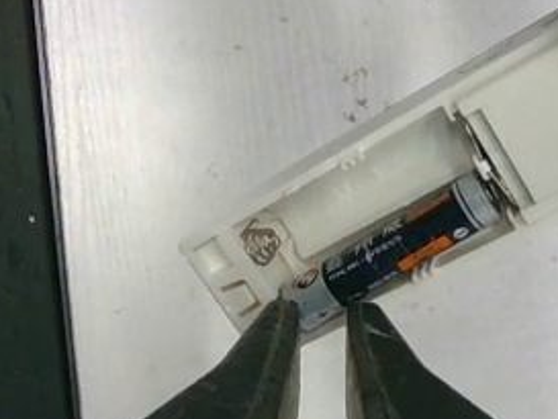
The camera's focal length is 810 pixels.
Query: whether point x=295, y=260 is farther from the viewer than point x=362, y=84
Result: No
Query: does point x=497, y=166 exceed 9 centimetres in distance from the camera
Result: Yes
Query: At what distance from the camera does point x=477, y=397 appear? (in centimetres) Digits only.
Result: 32.3
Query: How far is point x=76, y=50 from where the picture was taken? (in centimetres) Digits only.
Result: 31.0
